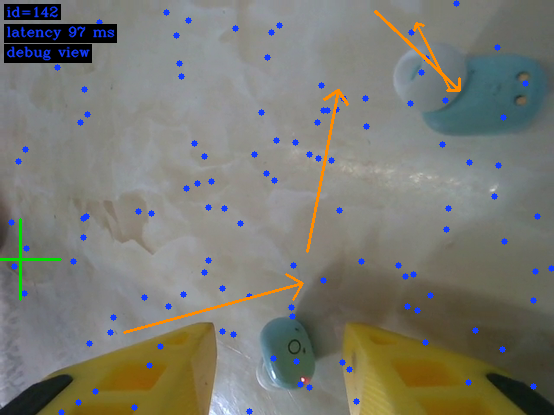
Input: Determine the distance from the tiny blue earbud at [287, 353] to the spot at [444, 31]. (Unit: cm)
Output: 9.2 centimeters
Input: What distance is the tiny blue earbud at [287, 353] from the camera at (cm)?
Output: 9.9 centimeters
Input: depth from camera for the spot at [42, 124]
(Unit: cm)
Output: 21.1 centimeters
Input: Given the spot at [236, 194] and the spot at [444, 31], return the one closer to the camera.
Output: the spot at [444, 31]
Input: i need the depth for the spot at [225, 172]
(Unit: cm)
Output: 12.2 centimeters
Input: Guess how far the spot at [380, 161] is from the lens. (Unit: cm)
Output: 8.8 centimeters
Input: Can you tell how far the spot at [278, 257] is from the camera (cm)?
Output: 11.2 centimeters
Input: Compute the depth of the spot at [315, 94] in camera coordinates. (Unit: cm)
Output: 9.6 centimeters
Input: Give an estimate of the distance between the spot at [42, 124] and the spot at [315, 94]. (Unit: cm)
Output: 19.6 centimeters
